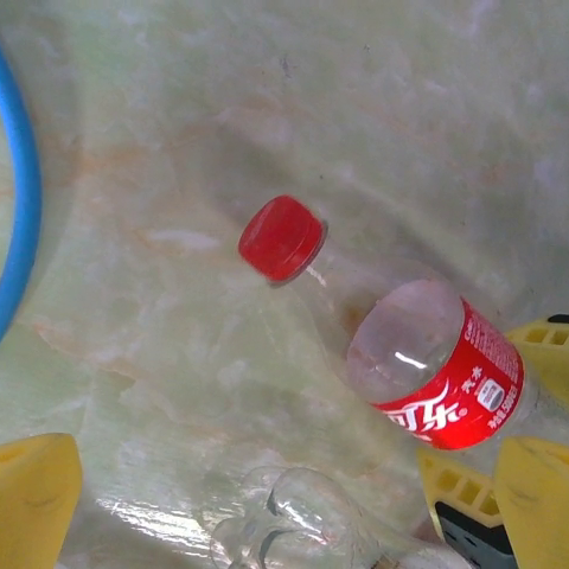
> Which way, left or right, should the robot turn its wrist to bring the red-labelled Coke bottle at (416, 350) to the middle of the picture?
Right
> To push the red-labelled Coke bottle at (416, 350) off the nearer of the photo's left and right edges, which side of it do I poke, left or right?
Left
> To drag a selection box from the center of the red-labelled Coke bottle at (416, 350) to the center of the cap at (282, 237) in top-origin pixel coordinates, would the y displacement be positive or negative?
Negative
